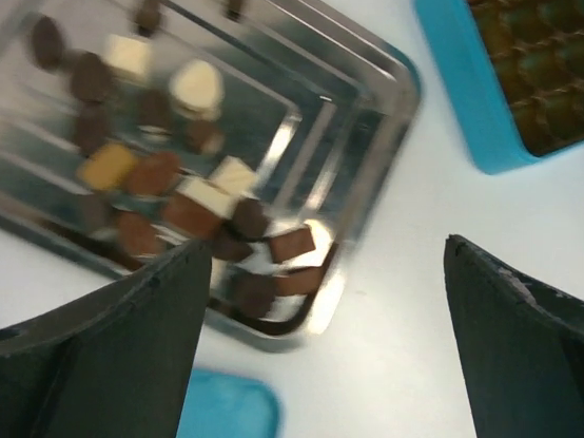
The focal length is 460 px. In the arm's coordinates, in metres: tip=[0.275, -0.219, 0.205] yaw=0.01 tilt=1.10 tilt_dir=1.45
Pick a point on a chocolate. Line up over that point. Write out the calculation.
Chocolate: pixel (292, 243)
Spot straight below the gripper: (262, 262)
Error right in the picture ~ 0.019 m
Error up in the picture ~ 0.013 m
Picture right, in the arm's axes = (cos(yaw), sin(yaw)) = (cos(0.01), sin(0.01)) = (1.000, 0.010)
Picture up, in the arm's axes = (-sin(yaw), cos(yaw)) = (-0.010, 1.000)
Move = error right * picture right + error up * picture up = 0.019 * (1.000, 0.010) + 0.013 * (-0.010, 1.000) = (0.019, 0.013) m
Target = tip + move = (0.275, -0.219) + (0.019, 0.013) = (0.294, -0.206) m
Distance to move = sqrt(0.019**2 + 0.013**2) = 0.023 m
Already lined up (within 0.02 m)? 0.023 >= 0.02, so no
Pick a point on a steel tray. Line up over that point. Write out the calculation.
Steel tray: pixel (323, 89)
Spot straight below the gripper: (262, 262)
Error right in the picture ~ 0.044 m
Error up in the picture ~ 0.137 m
Picture right, in the arm's axes = (cos(yaw), sin(yaw)) = (cos(0.01), sin(0.01)) = (1.000, 0.010)
Picture up, in the arm's axes = (-sin(yaw), cos(yaw)) = (-0.010, 1.000)
Move = error right * picture right + error up * picture up = 0.044 * (1.000, 0.010) + 0.137 * (-0.010, 1.000) = (0.043, 0.137) m
Target = tip + move = (0.275, -0.219) + (0.043, 0.137) = (0.318, -0.082) m
Distance to move = sqrt(0.043**2 + 0.137**2) = 0.144 m
Already lined up (within 0.02 m)? 0.144 >= 0.02, so no
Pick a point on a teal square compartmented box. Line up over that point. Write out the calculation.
Teal square compartmented box: pixel (537, 32)
Spot straight below the gripper: (262, 262)
Error right in the picture ~ 0.223 m
Error up in the picture ~ 0.192 m
Picture right, in the arm's axes = (cos(yaw), sin(yaw)) = (cos(0.01), sin(0.01)) = (1.000, 0.010)
Picture up, in the arm's axes = (-sin(yaw), cos(yaw)) = (-0.010, 1.000)
Move = error right * picture right + error up * picture up = 0.223 * (1.000, 0.010) + 0.192 * (-0.010, 1.000) = (0.221, 0.194) m
Target = tip + move = (0.275, -0.219) + (0.221, 0.194) = (0.496, -0.025) m
Distance to move = sqrt(0.221**2 + 0.194**2) = 0.294 m
Already lined up (within 0.02 m)? 0.294 >= 0.02, so no
